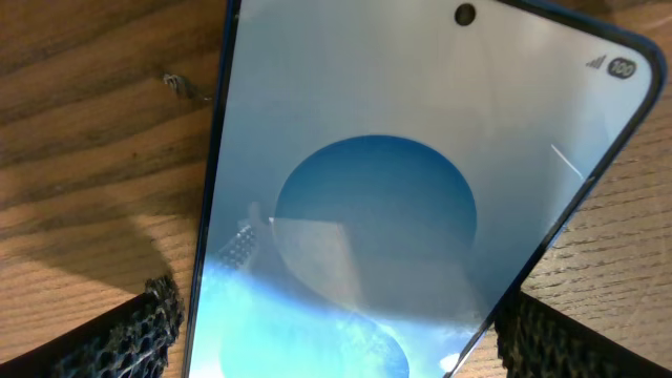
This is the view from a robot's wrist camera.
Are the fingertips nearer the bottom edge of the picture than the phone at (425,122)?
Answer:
Yes.
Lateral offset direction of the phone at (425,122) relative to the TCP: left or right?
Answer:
Right.
